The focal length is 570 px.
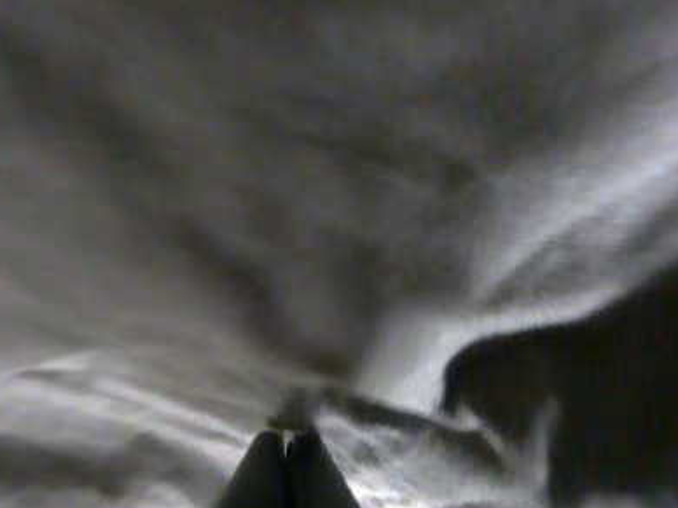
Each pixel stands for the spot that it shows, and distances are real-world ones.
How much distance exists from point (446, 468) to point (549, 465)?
0.80 inches

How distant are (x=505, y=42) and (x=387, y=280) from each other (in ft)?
0.137

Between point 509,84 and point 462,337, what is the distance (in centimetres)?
4.7

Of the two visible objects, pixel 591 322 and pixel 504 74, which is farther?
pixel 591 322

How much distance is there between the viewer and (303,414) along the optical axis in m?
0.116

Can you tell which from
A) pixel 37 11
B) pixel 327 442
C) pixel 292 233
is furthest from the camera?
pixel 327 442

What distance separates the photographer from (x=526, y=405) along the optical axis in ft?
0.359

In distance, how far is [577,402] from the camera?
0.354ft

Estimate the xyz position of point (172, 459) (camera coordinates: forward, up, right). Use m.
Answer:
(0.134, -0.050, -0.041)

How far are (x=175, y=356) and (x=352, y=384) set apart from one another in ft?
0.114

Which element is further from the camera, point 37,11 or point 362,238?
point 362,238

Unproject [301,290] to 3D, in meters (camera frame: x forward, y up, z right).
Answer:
(0.096, -0.006, -0.007)

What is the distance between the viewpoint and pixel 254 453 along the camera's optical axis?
0.082 meters

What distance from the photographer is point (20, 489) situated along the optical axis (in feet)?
0.494

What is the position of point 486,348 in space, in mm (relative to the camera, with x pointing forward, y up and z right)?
(104, -17, 26)

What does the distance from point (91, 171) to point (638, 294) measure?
0.087m

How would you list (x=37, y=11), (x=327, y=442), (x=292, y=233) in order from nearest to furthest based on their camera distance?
(x=37, y=11) < (x=292, y=233) < (x=327, y=442)

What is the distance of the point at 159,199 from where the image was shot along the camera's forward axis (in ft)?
0.277

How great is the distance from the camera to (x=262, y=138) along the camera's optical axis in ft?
0.250

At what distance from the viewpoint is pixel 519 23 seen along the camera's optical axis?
0.209ft

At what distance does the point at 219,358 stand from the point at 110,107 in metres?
0.054

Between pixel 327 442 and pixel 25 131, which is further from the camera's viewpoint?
pixel 327 442

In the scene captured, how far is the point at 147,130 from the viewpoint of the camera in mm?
76
